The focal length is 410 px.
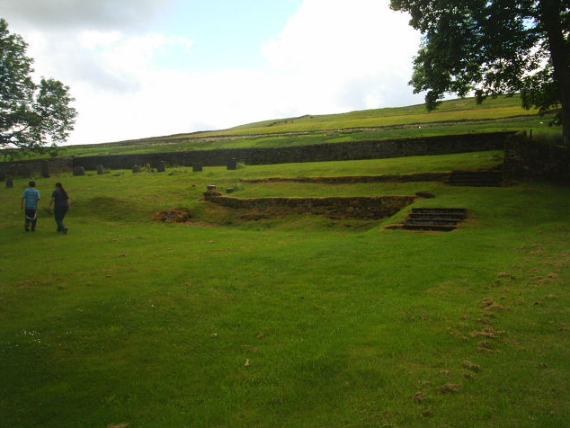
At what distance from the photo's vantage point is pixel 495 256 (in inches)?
384

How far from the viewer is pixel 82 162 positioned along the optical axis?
36365mm

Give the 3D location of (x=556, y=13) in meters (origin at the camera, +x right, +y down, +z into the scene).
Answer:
(10.35, -7.65, 15.62)

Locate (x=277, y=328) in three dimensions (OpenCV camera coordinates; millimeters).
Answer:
(-121, 1820, 6531)

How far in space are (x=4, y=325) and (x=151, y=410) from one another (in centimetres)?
352

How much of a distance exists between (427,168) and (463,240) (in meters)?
9.89

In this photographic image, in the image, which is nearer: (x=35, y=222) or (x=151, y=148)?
(x=35, y=222)

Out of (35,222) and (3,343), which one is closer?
(3,343)

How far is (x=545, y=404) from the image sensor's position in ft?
14.2

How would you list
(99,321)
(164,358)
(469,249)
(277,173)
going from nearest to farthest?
(164,358) < (99,321) < (469,249) < (277,173)

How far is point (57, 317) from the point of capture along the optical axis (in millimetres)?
6805

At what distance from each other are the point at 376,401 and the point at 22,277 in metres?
8.35

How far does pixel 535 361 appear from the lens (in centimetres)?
520

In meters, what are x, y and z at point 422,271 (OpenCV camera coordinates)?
(2.99, 1.26, 8.96)

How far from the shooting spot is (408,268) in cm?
932

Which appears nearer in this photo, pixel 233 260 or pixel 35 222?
pixel 233 260

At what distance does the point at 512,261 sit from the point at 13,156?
33.1 m

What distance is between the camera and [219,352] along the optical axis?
5907 millimetres

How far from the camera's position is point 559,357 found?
17.2ft

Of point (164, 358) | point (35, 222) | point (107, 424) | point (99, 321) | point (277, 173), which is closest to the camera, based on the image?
point (107, 424)

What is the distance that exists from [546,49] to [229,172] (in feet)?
59.9

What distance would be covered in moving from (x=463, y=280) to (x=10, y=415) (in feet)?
25.2

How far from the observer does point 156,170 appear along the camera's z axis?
101ft
